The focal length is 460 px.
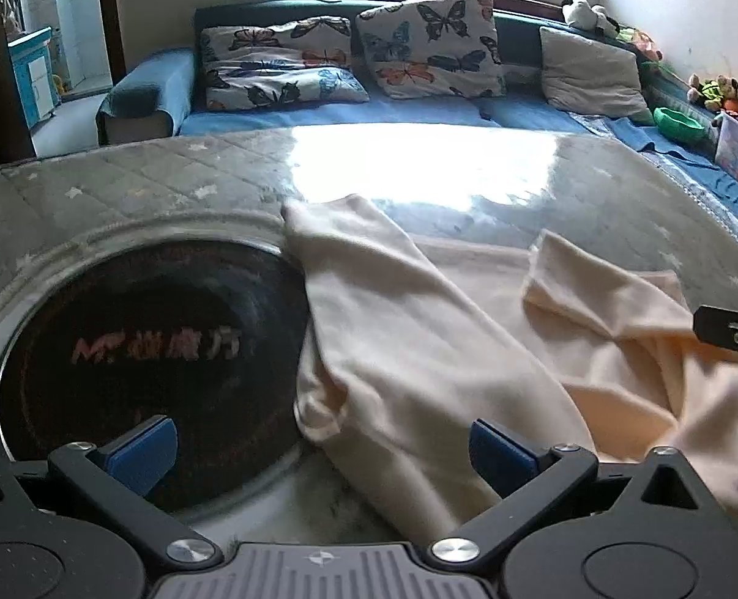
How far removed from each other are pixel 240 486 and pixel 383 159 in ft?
1.157

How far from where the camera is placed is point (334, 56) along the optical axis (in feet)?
5.426

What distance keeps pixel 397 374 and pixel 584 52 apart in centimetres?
226.9

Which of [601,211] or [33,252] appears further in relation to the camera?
[601,211]

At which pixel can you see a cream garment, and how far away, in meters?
[442, 345], 0.241 meters

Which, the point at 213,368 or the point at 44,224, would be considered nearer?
the point at 213,368

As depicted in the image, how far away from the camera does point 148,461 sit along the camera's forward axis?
0.108 metres

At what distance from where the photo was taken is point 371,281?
0.291 meters

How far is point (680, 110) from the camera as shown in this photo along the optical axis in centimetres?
174.4

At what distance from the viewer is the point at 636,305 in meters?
0.263

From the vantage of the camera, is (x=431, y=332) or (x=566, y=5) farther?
(x=566, y=5)

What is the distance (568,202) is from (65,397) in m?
0.450

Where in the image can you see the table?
(106, 198)

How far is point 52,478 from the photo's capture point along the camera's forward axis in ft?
0.241

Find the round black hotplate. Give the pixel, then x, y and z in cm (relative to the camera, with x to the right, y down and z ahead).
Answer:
(149, 350), at (-13.1, 3.0, 24.6)

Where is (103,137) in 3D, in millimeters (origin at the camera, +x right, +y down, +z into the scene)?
(-780, -496, 1115)

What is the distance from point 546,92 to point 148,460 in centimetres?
224.5

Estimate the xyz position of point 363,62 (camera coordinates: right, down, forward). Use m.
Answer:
(-0.002, -1.011, 1.734)

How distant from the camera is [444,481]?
0.591 feet

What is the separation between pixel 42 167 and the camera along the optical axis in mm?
433
